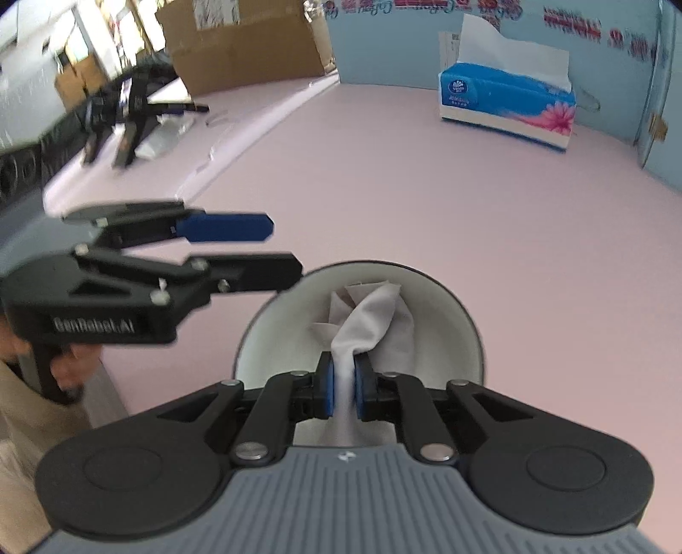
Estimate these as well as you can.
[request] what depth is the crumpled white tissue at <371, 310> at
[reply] ~14.2 centimetres
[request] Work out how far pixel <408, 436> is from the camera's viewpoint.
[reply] ~6.2 centimetres
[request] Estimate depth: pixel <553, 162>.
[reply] ~25.3 centimetres
